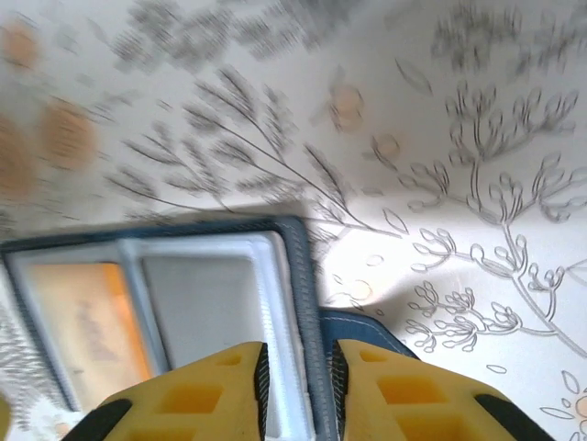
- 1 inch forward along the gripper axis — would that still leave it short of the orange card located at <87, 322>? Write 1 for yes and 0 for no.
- 1
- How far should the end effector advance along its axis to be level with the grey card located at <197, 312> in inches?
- 1.9 inches
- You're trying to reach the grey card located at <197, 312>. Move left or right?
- left
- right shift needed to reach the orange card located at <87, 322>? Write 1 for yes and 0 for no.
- 0
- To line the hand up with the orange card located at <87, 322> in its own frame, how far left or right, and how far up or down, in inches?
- 3.9 inches to the left, 1.6 inches down
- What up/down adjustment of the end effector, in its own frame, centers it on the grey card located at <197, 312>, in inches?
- 1.0 inches down
